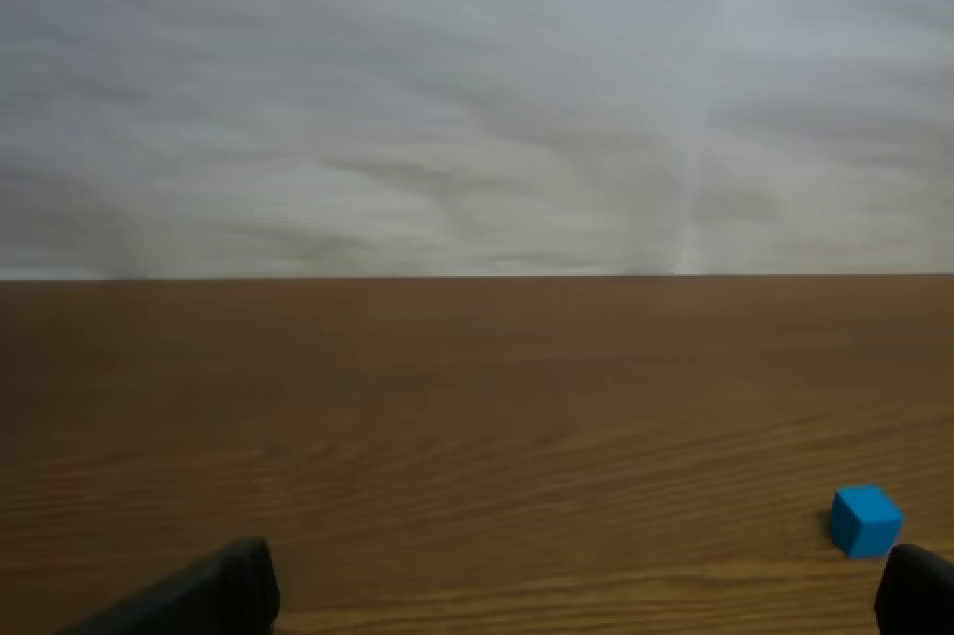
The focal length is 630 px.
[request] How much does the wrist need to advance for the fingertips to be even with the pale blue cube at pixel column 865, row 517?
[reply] 0.197 metres.
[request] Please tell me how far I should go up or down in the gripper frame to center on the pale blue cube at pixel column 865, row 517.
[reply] 0.154 metres down.
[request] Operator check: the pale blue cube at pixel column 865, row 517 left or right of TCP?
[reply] Right.
